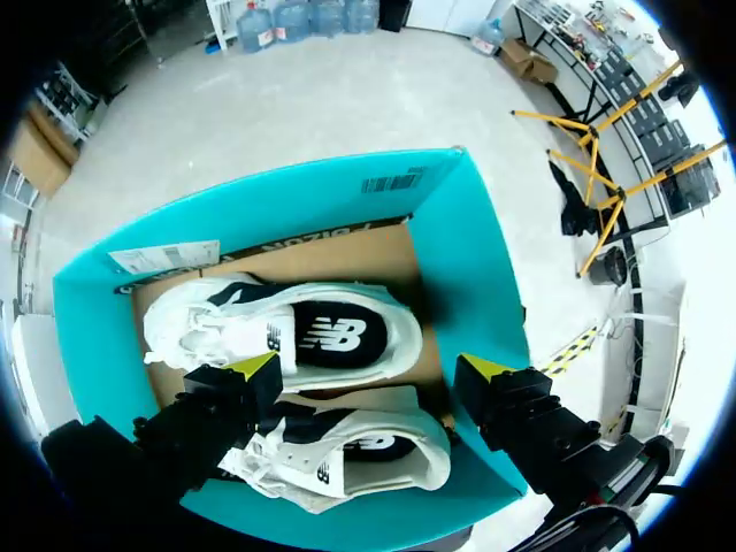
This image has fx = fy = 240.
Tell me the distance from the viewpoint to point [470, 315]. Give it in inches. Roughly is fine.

Approximately 7 inches.

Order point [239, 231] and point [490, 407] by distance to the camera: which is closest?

Point [490, 407].

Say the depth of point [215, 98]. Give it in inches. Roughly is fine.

Approximately 44 inches.

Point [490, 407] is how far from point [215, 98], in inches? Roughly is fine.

Approximately 77 inches.

